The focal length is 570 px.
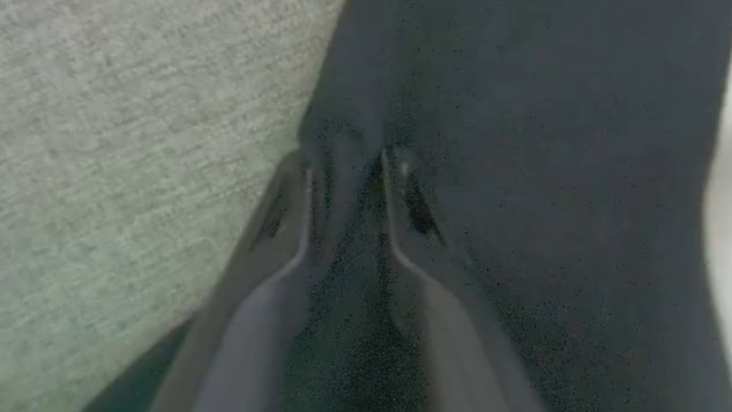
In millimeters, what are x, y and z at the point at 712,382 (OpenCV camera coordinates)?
(57, 29, 101)

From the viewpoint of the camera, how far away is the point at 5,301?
98 mm

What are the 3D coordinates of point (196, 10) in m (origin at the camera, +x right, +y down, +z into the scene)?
(-0.029, -0.033, 0.092)

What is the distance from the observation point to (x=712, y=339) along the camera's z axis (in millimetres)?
101

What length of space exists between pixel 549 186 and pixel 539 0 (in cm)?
3.2

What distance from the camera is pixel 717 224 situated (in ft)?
0.330

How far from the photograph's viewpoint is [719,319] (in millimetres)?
101

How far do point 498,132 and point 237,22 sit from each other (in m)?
0.049

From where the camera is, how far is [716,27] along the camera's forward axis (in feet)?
0.327

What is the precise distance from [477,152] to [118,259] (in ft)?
0.211

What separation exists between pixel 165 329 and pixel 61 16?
0.058 m

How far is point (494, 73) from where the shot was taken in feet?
0.320

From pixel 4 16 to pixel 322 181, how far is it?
0.064m

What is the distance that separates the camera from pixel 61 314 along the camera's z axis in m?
0.098

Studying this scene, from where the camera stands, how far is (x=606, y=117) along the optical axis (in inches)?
3.91

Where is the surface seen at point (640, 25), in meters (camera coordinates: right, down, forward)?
(0.048, -0.032, 0.099)

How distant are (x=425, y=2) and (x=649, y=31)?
1.57 inches

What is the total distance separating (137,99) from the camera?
0.094 metres
